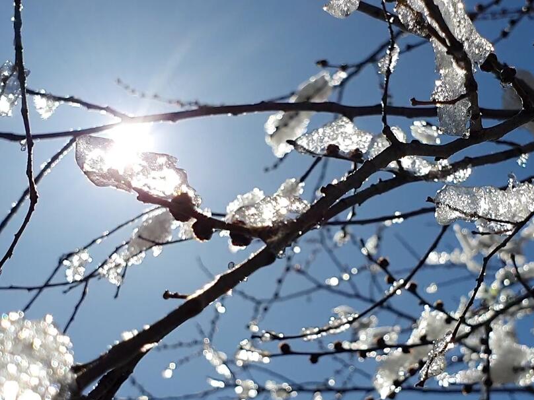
- Quick one: depth of the ice crystal located at column 496, row 202?
- Approximately 0.396 m
- The frozen ice clump located at column 129, row 167, length end to end?
- Approximately 0.056 m
- Estimate the true distance between the ice crystal located at column 496, row 202 and the frozen ice clump located at column 129, row 167.
- Approximately 0.189 m
